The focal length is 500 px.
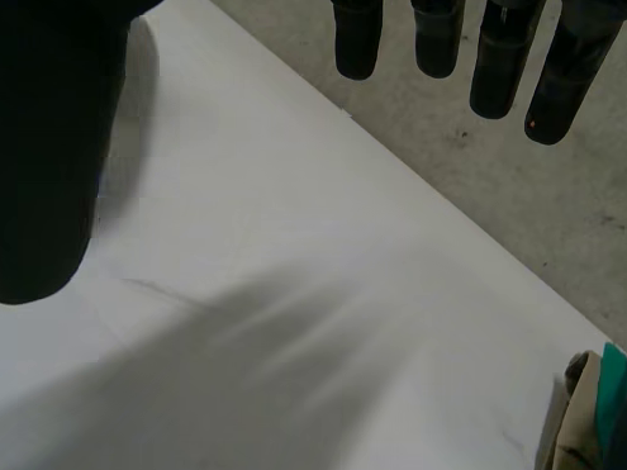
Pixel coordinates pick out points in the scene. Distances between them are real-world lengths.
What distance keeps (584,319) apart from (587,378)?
32.3 cm

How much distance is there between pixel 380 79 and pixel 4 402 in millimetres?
620

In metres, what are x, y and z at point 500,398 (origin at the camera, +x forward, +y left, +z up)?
(0.315, -0.122, -0.107)

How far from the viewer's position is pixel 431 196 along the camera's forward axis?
62.1 cm

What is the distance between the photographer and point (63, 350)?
0.17m

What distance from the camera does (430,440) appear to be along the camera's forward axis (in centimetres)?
24.3

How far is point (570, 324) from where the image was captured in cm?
53.8

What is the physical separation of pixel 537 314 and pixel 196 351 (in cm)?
40.1

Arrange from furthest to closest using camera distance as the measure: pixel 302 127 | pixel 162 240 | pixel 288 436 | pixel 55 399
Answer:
pixel 302 127, pixel 162 240, pixel 288 436, pixel 55 399

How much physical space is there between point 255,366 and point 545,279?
1.708 feet

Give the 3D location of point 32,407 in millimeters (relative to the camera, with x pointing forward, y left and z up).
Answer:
(154, 86, -53)

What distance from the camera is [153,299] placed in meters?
0.22

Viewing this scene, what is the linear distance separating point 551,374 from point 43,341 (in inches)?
14.58

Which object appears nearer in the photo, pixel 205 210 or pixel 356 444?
pixel 356 444

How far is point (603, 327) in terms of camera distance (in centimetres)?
60.2

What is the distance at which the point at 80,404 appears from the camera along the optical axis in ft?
0.53

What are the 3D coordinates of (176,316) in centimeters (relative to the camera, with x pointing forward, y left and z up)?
(21.7, 5.9, -3.5)

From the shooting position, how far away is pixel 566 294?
0.62m

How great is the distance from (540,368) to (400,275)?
0.14 metres

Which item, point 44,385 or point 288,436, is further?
point 288,436

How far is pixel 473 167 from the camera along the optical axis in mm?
645

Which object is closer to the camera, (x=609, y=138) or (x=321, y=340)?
(x=321, y=340)

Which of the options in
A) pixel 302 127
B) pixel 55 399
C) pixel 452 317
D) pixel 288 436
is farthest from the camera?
pixel 302 127
